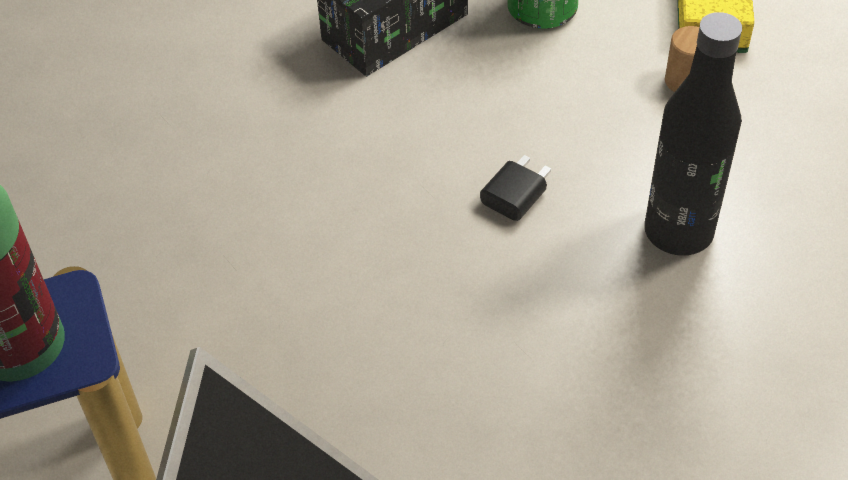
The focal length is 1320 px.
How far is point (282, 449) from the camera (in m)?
0.88
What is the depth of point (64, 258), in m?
1.12
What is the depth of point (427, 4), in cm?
124.4
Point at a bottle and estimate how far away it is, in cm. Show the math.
Location: (696, 144)
Edges: (661, 124), (736, 142)
Size in pixels = sqrt((736 - 661)**2 + (142 - 124)**2) = 77 px
Real size ~ 5.9 cm
Depth = focal length * real size / size in pixels = 1320 * 5.9 / 77 = 101.1 cm
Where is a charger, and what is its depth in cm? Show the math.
Location: (514, 189)
Edges: (499, 170), (534, 201)
Size in pixels = sqrt((534 - 499)**2 + (201 - 170)**2) = 47 px
Real size ~ 4.2 cm
Depth = focal length * real size / size in pixels = 1320 * 4.2 / 47 = 118.0 cm
